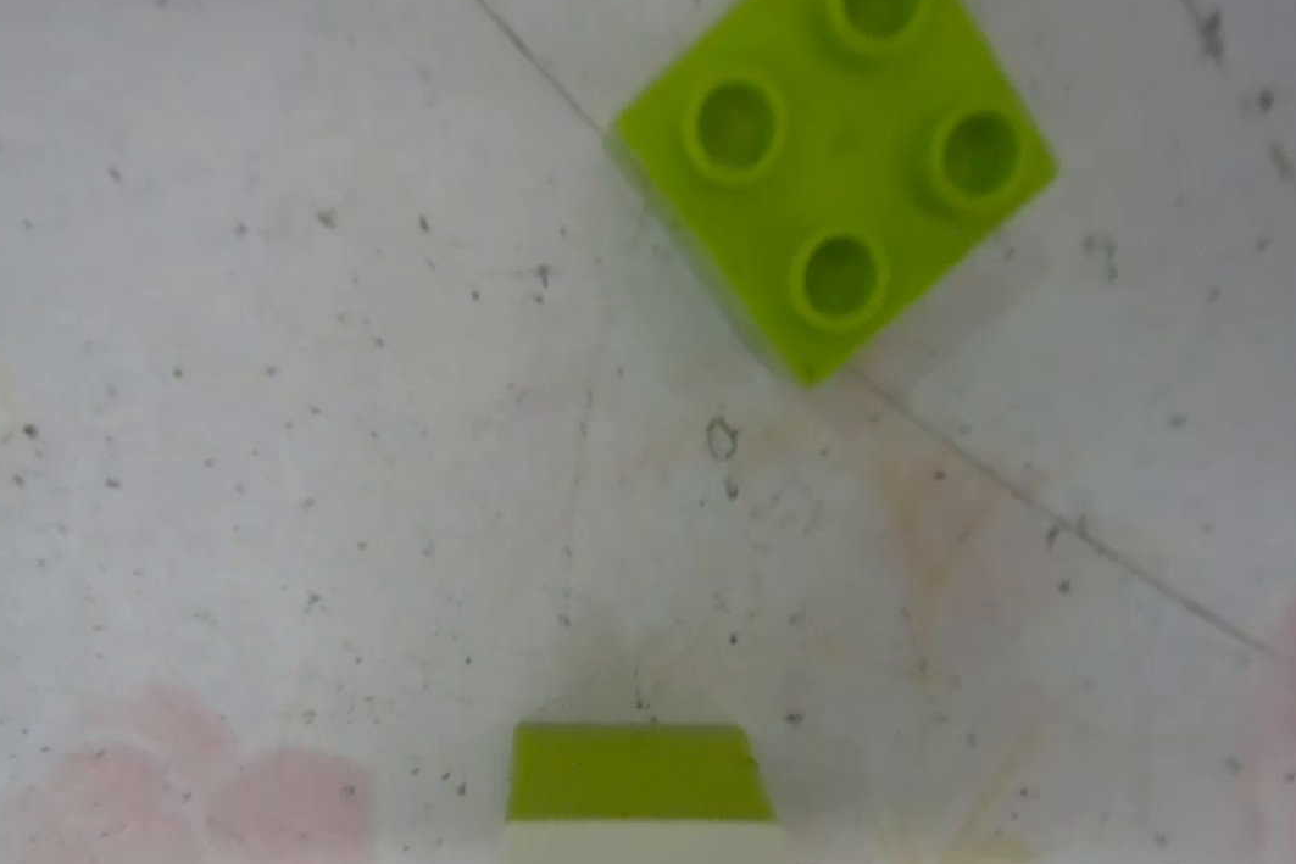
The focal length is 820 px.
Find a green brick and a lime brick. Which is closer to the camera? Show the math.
Green brick: pixel (838, 146), depth ~ 7.9 cm
Lime brick: pixel (585, 771), depth ~ 10.3 cm
Compare the depths: 7.9 < 10.3
Closer to the camera: green brick
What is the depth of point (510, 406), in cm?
10.2
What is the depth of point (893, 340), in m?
0.103
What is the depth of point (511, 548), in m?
0.106
